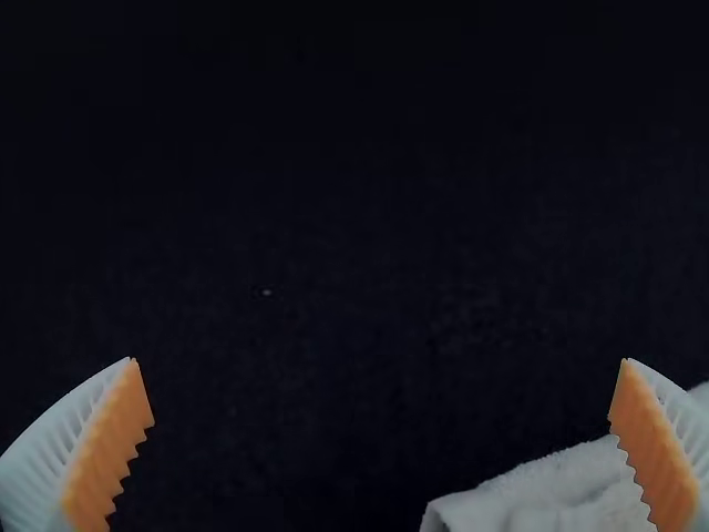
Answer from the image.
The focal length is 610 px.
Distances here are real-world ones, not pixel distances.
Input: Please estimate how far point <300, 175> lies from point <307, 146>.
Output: 1.7 cm.
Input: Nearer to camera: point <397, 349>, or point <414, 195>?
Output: Point <397, 349>.
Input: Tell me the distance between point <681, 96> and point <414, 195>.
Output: 18.8 cm.
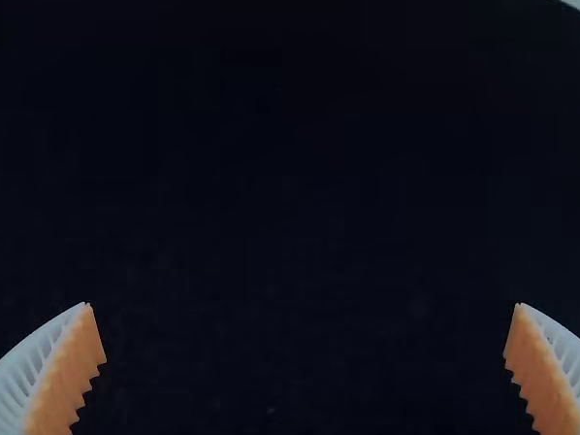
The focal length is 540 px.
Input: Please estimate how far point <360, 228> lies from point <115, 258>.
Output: 14.2 cm.
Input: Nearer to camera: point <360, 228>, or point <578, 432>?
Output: Point <578, 432>.
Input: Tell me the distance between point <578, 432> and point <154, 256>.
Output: 23.0 cm.
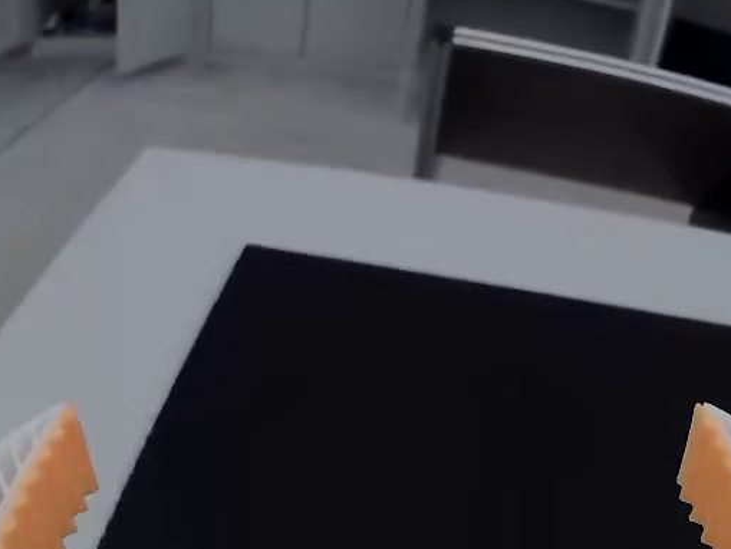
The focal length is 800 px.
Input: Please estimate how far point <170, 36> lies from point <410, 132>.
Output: 127.3 cm.
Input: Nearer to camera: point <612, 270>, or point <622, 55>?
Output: Point <612, 270>.
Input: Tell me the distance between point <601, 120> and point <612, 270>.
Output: 73.1 cm.
